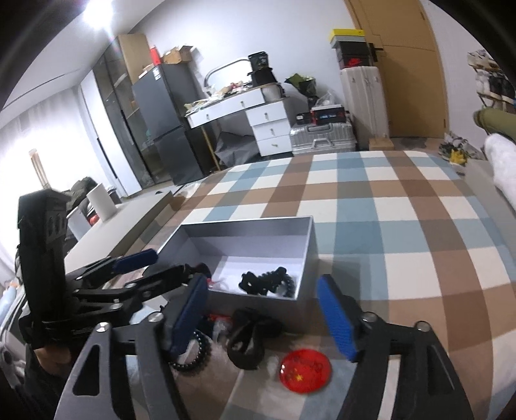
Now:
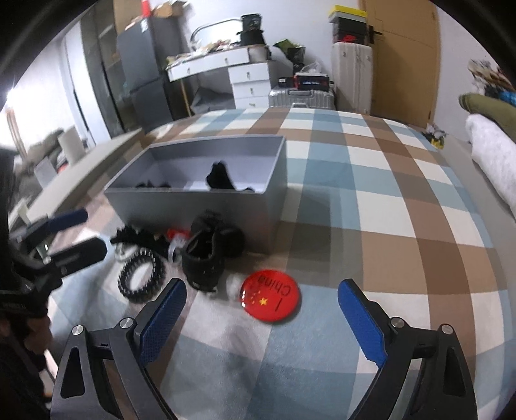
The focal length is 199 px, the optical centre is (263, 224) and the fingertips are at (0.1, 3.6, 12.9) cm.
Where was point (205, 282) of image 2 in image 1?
[247, 363]
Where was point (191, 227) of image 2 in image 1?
[232, 315]
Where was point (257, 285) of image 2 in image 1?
[293, 364]
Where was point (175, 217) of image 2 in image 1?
[217, 306]
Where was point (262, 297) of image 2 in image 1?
[297, 373]
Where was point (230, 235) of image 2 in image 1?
[268, 325]
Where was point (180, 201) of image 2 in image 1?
[221, 298]
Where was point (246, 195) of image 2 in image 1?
[281, 300]
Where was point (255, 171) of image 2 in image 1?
[288, 249]
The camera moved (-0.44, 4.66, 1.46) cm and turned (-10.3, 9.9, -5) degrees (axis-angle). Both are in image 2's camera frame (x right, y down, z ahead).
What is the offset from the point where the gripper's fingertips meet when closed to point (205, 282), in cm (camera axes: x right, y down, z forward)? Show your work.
Same point in image 1: (247, 363)
Lens distortion: too large to triangulate
Depth by eye ≈ 13.2 cm
Right of the camera ≈ -4.1 cm
Down from the camera ≈ 4.1 cm
From the fingertips = (right, down, depth) - fingertips = (-4.1, 4.1, 13.2) - (0.1, 3.6, 12.9) = (-4.2, 0.5, 0.3) cm
Between the fingers? maybe
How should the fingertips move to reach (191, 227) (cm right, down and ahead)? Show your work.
Same point in image 1: (232, 315)
Lens distortion: too large to triangulate
Depth by eye ≈ 16.3 cm
Right of the camera ≈ -6.3 cm
Down from the camera ≈ 0.2 cm
From the fingertips = (right, down, depth) - fingertips = (-6.3, 0.2, 16.3) - (0.1, 3.6, 12.9) = (-6.4, -3.4, 3.4) cm
Between the fingers? no
